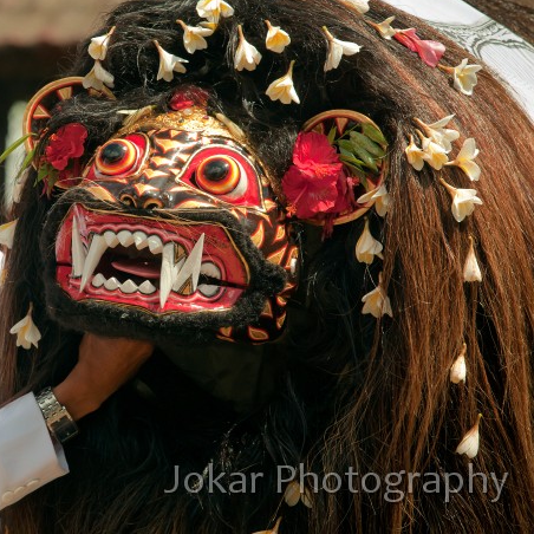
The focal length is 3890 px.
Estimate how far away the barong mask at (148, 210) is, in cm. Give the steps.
Edges: (40, 244), (297, 246)
Physical span ≈ 26.6 cm
Span in the image = √((297 - 40)² + (246 - 244)²) = 257 px
Depth = focal length × physical span / span in the image = 3890 × 26.6 / 257 = 402.6 cm
